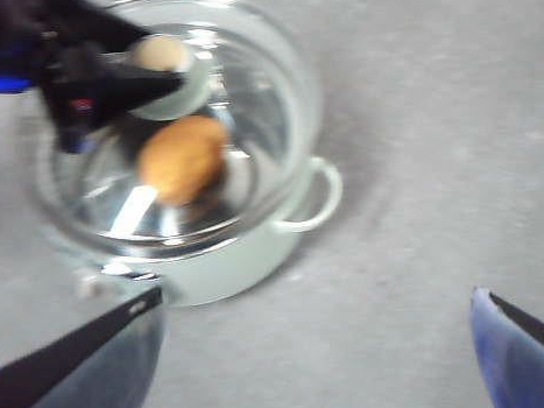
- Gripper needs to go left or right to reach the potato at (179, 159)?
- left
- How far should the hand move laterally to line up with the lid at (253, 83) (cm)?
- left: 6.2 cm
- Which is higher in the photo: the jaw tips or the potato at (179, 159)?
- the potato at (179, 159)
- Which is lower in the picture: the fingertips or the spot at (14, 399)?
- the spot at (14, 399)
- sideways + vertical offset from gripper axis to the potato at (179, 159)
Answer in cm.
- left: 12.4 cm, down: 6.4 cm
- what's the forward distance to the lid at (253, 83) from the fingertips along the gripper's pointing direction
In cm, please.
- 38.3 cm
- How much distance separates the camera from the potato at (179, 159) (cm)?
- 46.8 cm
